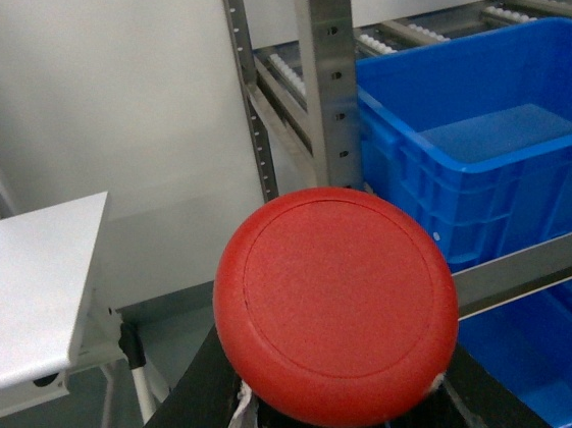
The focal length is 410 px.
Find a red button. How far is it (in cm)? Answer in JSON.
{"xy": [336, 307], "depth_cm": 6.2}
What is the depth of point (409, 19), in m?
1.275
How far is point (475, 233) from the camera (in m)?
0.436
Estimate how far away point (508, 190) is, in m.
0.396
